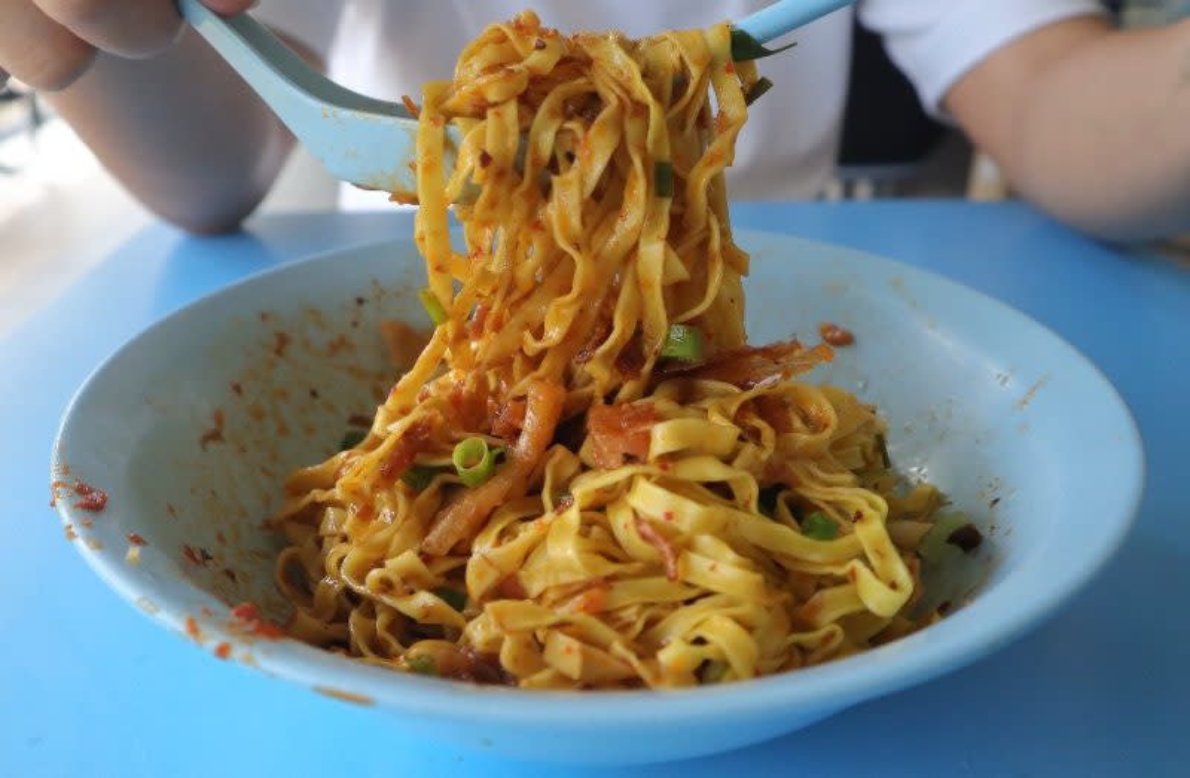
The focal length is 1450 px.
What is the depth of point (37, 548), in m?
0.301
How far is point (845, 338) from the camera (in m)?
0.337
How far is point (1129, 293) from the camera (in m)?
0.394
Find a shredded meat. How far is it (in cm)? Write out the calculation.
Position in the image: (756, 363)
Edges: (662, 372), (833, 354)
Span in the image = √((833 − 662)² + (372 − 354)²) = 172 px
Actual span ≈ 3.4 cm
Distance from the camera = focal length × actual span / span in the image = 1450 × 3.4 / 172 = 28.7 cm
